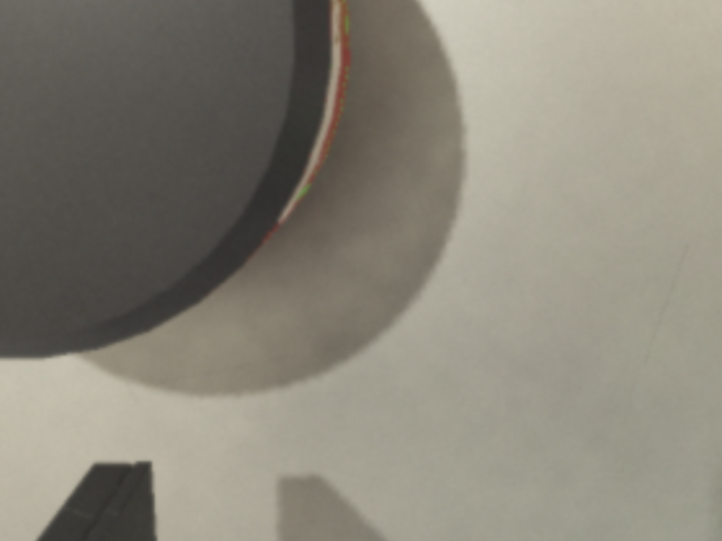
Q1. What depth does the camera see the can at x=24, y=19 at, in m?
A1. I'd estimate 0.090 metres.

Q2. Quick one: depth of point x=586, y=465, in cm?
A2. It's 13.8 centimetres away.

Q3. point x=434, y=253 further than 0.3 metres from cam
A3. No

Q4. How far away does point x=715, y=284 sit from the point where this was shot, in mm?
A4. Looks like 128 millimetres.

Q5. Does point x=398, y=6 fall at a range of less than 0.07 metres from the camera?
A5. No

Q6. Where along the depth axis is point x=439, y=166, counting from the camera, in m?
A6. Looks like 0.126 metres.

